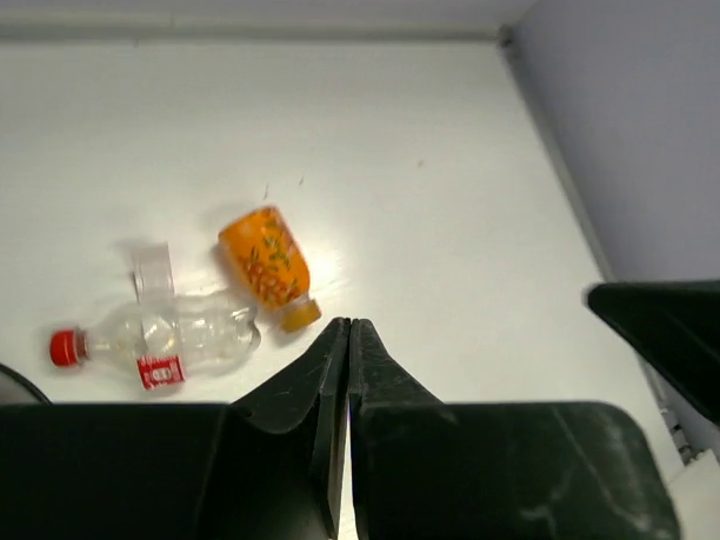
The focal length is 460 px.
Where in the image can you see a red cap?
[66,348]

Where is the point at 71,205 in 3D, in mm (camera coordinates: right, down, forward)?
(-259, -58, 414)

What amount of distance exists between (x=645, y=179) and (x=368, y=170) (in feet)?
1.330

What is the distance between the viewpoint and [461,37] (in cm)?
70.1

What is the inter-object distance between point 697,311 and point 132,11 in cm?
56.1

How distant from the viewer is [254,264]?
0.413 m

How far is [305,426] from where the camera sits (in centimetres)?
6.6

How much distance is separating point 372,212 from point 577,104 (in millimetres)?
409

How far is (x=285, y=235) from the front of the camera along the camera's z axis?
0.432 meters

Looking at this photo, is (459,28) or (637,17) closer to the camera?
(637,17)

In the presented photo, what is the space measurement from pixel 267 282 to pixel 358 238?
5.65 inches

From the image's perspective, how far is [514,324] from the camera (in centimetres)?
57.8

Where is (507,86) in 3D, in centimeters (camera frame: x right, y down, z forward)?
(22.9, -28.5, 71.1)

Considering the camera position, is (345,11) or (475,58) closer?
(345,11)

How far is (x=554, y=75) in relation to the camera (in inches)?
28.59

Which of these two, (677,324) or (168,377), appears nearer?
(677,324)

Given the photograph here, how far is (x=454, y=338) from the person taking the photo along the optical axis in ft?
1.758

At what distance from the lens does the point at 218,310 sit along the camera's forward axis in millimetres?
386
